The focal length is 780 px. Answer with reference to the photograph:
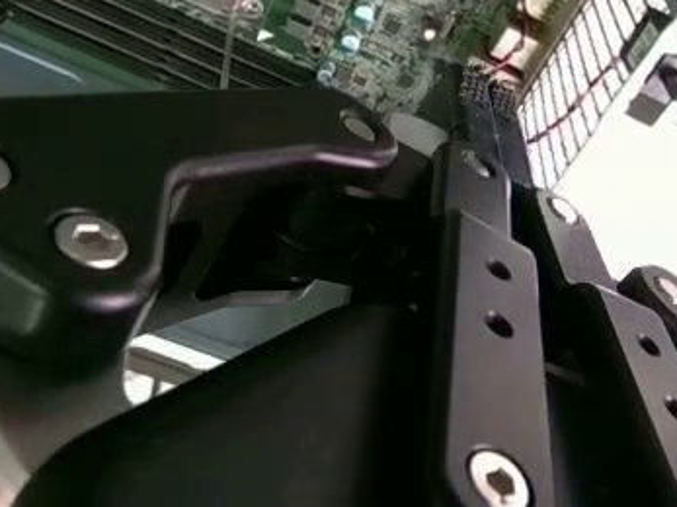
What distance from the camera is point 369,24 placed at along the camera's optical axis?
34.0cm

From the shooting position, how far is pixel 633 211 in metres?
0.407

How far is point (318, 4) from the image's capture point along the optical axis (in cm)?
33.8

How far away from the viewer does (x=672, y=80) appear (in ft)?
0.605

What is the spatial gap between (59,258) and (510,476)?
0.046 metres

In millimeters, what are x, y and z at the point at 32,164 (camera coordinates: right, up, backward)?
(-31, 9, -83)

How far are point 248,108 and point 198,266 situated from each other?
24 millimetres

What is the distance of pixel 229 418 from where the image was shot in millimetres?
73

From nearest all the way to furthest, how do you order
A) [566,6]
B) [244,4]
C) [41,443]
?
1. [41,443]
2. [566,6]
3. [244,4]

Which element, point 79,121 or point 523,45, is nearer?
point 79,121

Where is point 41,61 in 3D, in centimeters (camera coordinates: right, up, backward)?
(-13.5, 8.8, -36.8)

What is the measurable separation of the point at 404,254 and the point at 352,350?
1.34 inches

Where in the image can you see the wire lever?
[233,28]

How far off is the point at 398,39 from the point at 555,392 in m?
0.271

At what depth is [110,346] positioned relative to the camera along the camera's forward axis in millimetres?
77

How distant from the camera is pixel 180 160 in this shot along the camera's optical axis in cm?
9.4

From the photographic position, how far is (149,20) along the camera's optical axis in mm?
352

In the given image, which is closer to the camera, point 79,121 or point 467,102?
point 79,121
